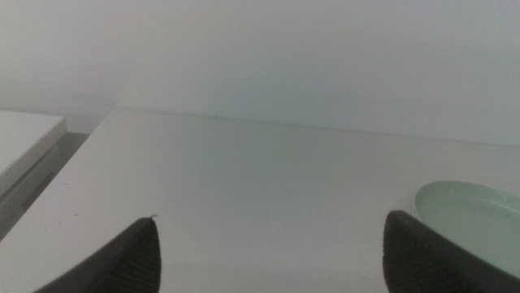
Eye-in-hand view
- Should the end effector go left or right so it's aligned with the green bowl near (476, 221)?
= right
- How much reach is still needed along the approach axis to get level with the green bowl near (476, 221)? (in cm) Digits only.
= 27.7
